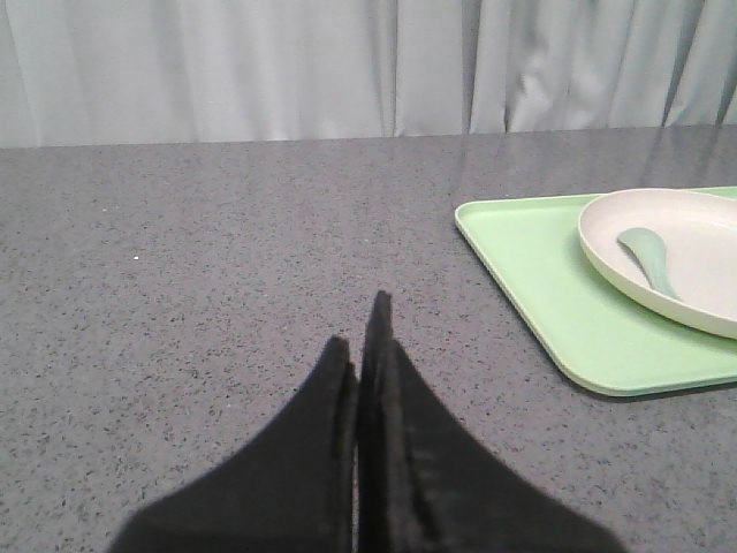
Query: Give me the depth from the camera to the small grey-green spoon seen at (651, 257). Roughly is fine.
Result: 0.48 metres
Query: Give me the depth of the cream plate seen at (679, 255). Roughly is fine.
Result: 0.50 metres
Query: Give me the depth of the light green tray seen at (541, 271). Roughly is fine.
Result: 0.48 metres
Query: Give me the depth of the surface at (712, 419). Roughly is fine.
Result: 0.34 metres
